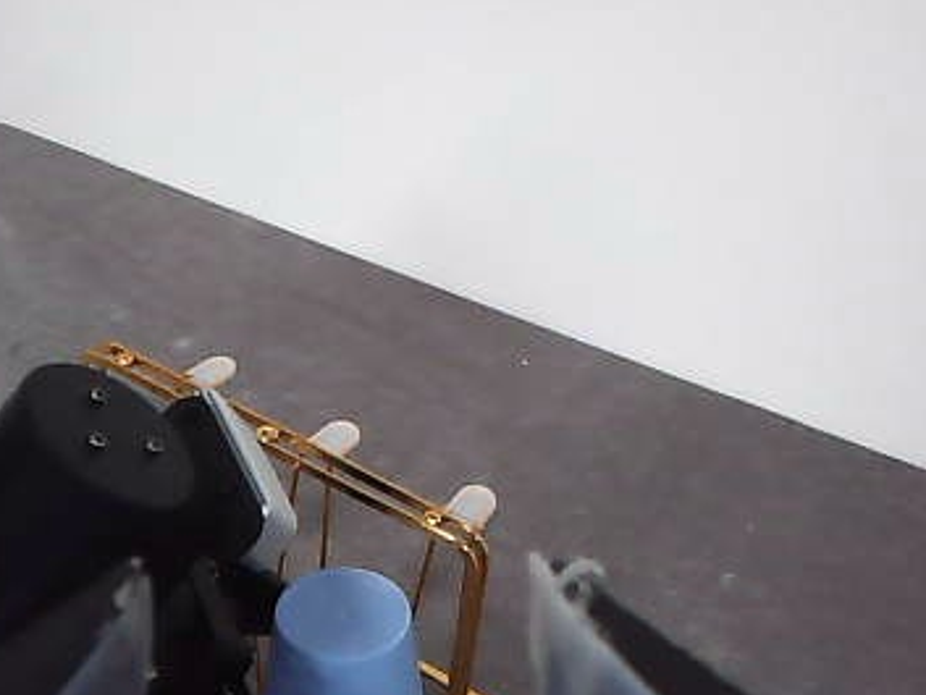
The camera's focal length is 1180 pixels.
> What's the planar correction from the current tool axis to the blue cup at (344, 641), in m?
0.007 to the left / 0.198 down
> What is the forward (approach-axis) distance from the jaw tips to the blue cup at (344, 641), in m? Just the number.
0.289
